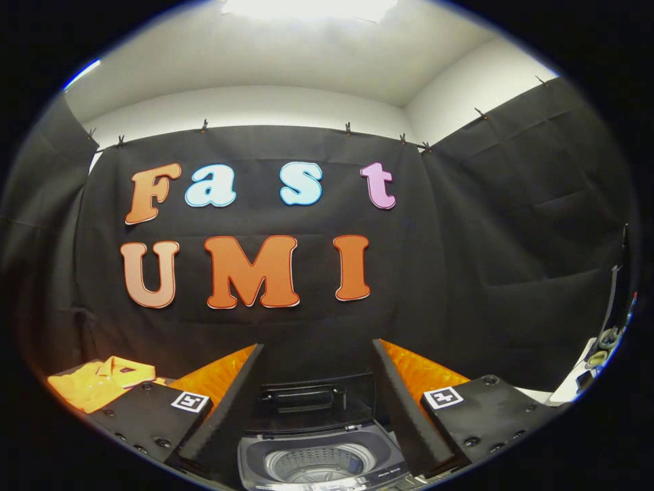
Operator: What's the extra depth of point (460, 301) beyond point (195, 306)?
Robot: It's 10.1 in farther away.
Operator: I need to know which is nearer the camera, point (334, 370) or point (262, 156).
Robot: It's point (334, 370).
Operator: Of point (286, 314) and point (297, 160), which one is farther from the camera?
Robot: It's point (297, 160).
